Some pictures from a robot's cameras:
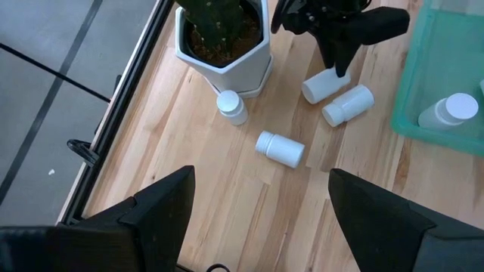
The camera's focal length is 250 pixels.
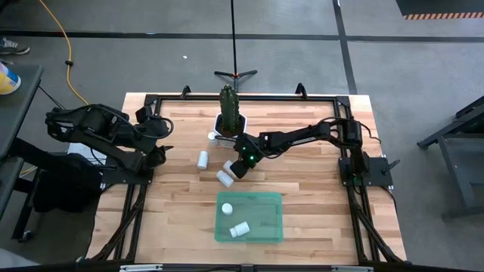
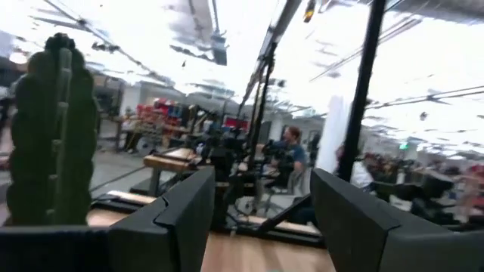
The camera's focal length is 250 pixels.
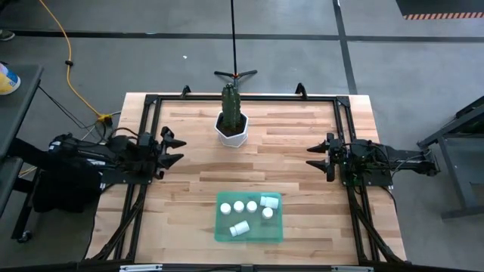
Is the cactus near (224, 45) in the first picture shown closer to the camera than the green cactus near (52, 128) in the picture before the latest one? no
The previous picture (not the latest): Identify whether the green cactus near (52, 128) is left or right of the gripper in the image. left
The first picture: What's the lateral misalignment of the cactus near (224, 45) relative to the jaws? left: 37 mm
